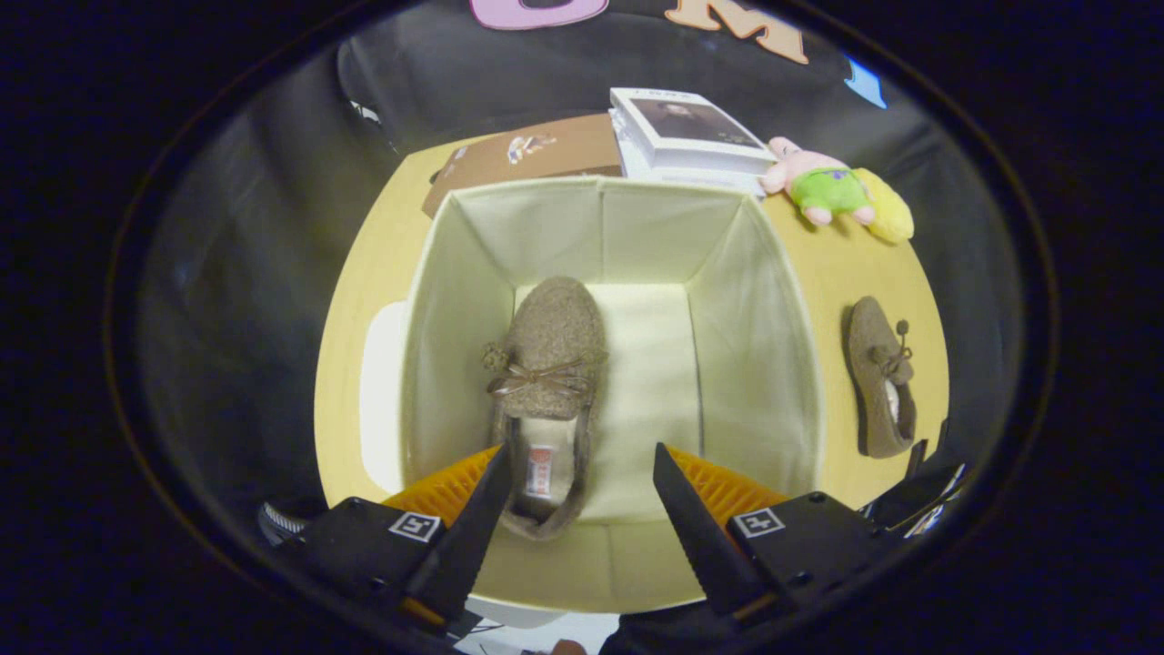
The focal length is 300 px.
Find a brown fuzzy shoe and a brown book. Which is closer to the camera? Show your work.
Brown fuzzy shoe: at (547, 360), depth ≈ 20.4 cm
Brown book: at (567, 146), depth ≈ 30.2 cm
Comparison: 20.4 < 30.2
Answer: brown fuzzy shoe
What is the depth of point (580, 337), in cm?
21.3
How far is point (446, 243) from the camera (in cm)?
15.4
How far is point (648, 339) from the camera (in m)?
0.281
